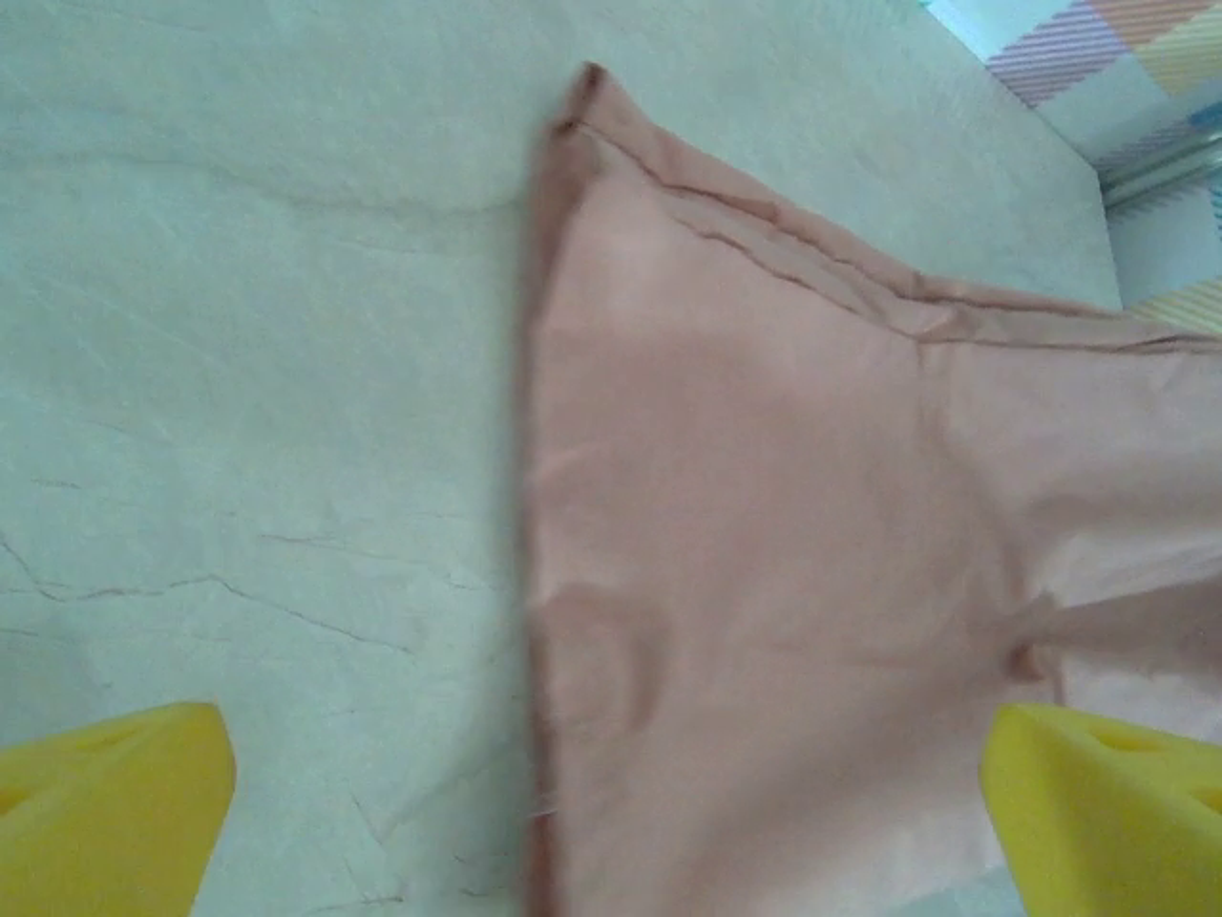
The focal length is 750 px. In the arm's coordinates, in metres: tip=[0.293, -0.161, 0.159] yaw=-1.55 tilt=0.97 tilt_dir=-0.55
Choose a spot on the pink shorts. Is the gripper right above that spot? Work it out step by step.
Pink shorts: pixel (802, 537)
Going straight down, the gripper lands at: (274, 725)
Offset right in the picture ~ 0.215 m
Offset up in the picture ~ 0.075 m
Picture right, in the arm's axes = (cos(yaw), sin(yaw)) = (cos(-1.55), sin(-1.55)) = (0.021, -1.000)
Picture up, in the arm's axes = (-sin(yaw), cos(yaw)) = (1.000, 0.021)
Move = offset right * picture right + offset up * picture up = 0.215 * (0.021, -1.000) + 0.075 * (1.000, 0.021) = (0.080, -0.213) m
Target = tip + move = (0.293, -0.161) + (0.080, -0.213) = (0.373, -0.374) m
Length of the move = sqrt(0.080**2 + (-0.213)**2) = 0.228 m
Lined up (within 0.02 m)? 0.228 >= 0.02, so no
